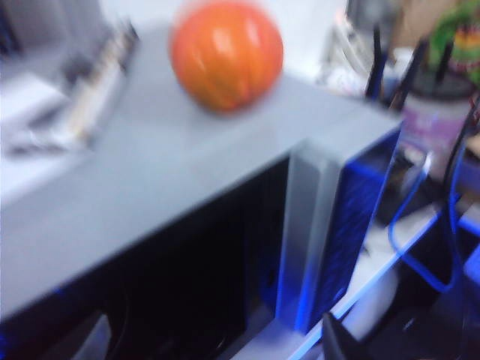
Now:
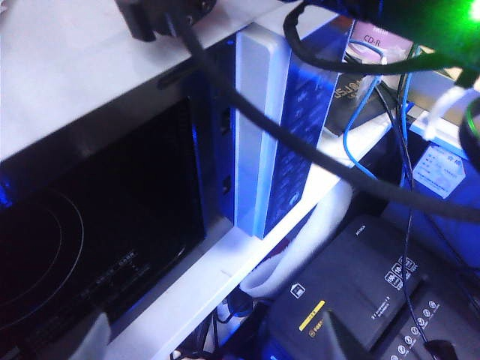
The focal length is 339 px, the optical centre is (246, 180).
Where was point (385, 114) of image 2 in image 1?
[430, 205]
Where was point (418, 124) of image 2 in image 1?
[467, 219]
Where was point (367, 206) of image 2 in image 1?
[415, 298]
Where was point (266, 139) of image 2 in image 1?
[314, 241]
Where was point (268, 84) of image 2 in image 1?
[318, 195]
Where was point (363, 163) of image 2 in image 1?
[409, 254]
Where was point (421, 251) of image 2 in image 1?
[478, 354]
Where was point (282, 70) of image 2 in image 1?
[332, 184]
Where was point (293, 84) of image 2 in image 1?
[342, 193]
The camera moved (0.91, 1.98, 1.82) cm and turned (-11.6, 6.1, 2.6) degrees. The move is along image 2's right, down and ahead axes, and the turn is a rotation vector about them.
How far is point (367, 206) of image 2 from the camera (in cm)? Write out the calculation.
Match in image 1: (415, 298)
Lens distortion: small
With the camera's turn undone = (415, 298) rotated by (11.6, -6.1, -2.6) degrees = (369, 215)
Parallax in y = 215 - 206 = 9 px, too small to triangulate
Estimated depth: about 70.7 cm
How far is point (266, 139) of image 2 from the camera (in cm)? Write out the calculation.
Match in image 1: (314, 241)
Lens distortion: small
With the camera's turn undone = (314, 241) rotated by (11.6, -6.1, -2.6) degrees = (277, 169)
Parallax in y = 169 - 139 = 30 px
Pixels from centre = 169 - 180 = -11 px
Depth = (focal length * move down - pixels from centre * move ahead) / parallax = (339 * 1.98 - (-11) * 1.82) / 30 = (671.22 - (-20.02)) / 30 = 691.24 / 30 = 23.0 cm
